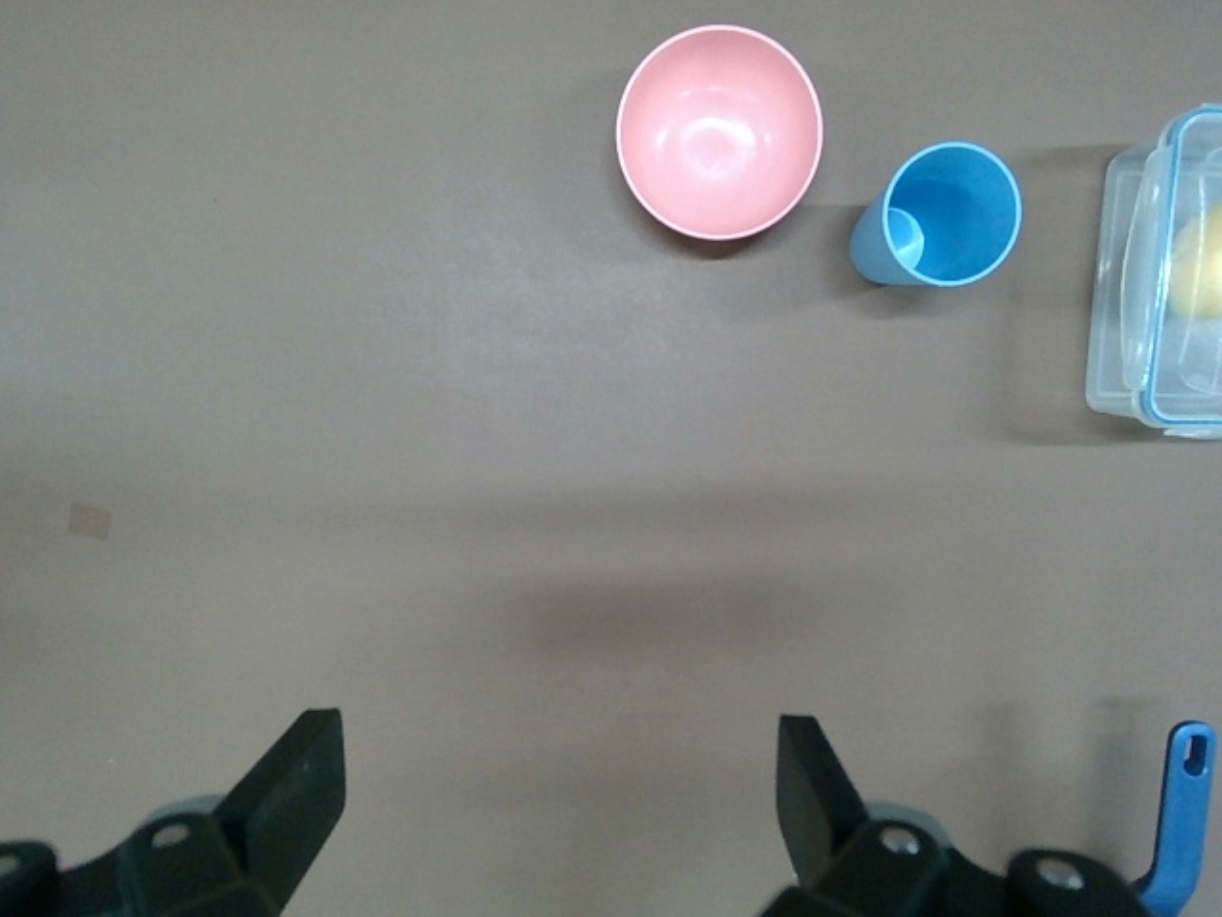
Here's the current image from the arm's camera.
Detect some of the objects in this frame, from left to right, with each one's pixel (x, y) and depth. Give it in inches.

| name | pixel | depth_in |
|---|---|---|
| pink bowl | [720, 127] | 20.4 |
| blue plastic cup | [951, 214] | 19.5 |
| clear plastic food container | [1156, 342] | 18.7 |

